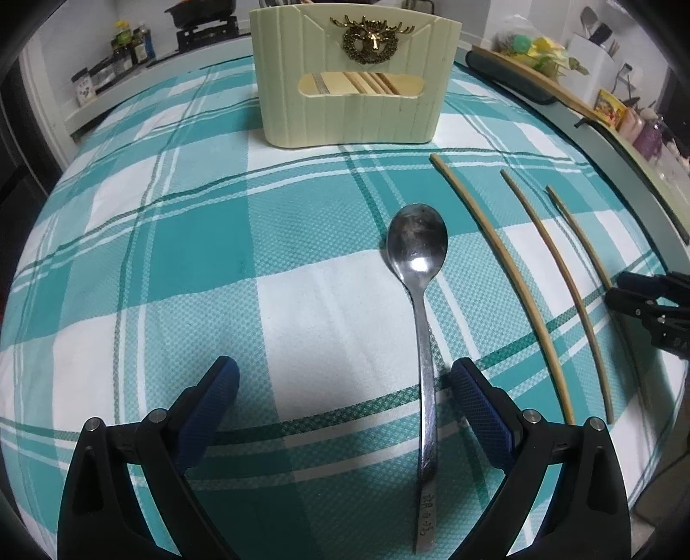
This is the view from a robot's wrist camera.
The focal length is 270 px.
- Is point column 346, row 363 at less than 0.2m from the camera? Answer in JSON.
- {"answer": true}
- camera distance: point column 251, row 109 less than point column 475, row 350? Answer in JSON.
- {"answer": false}
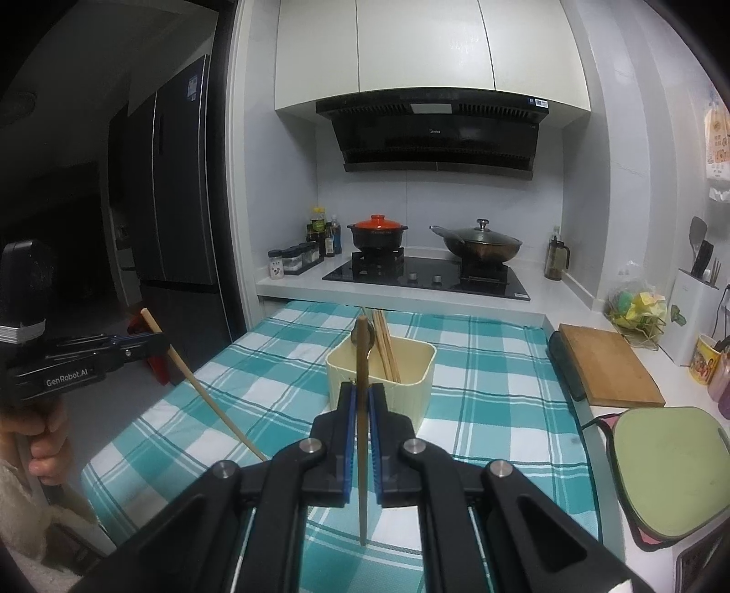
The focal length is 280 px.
- Is point column 459, row 171 at less than 2m from the camera? Answer in JSON.
- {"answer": true}
- camera distance: point column 325, row 184 less than point column 535, row 377? Answer in JSON.
- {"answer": false}
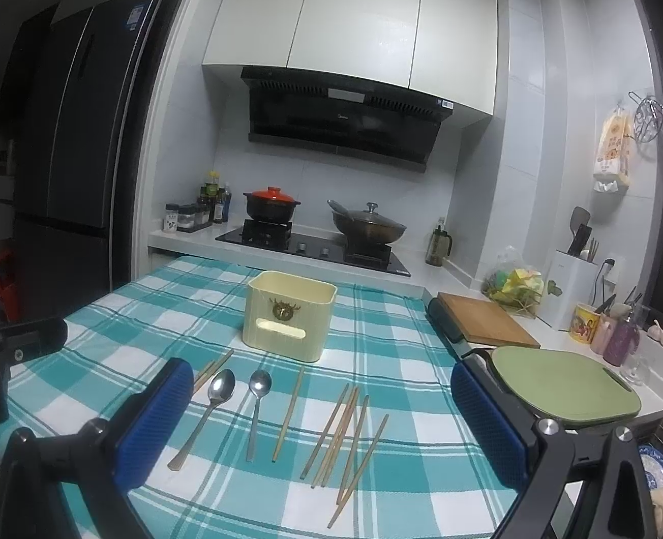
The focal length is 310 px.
- Is point column 162, row 362 at less than 0.3m from the camera? Answer in JSON.
- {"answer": false}
- camera distance: point column 154, row 62 less than point column 470, row 191? Answer in JSON.
- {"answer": true}
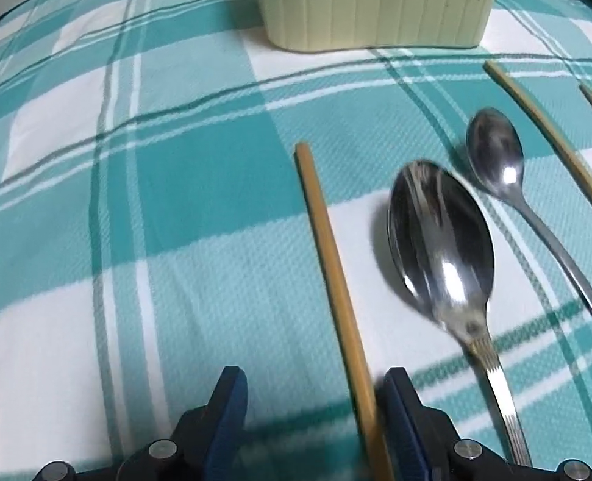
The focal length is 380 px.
- Is point column 503, row 305 at less than 0.2m from the camera? Answer in JSON.
- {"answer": true}
- camera distance: point column 280, row 288 less than point column 525, row 13? Answer in JSON.
- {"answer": true}
